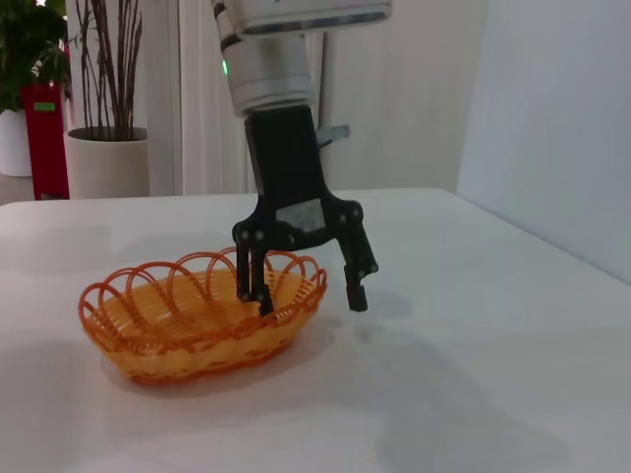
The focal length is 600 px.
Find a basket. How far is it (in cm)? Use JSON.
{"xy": [175, 327], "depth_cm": 44.4}
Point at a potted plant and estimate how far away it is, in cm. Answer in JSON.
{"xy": [105, 152], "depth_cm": 235.0}
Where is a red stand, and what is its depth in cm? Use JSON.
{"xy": [42, 101], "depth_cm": 316.0}
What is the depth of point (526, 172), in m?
0.737
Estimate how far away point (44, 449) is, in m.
0.318
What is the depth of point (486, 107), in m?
0.816
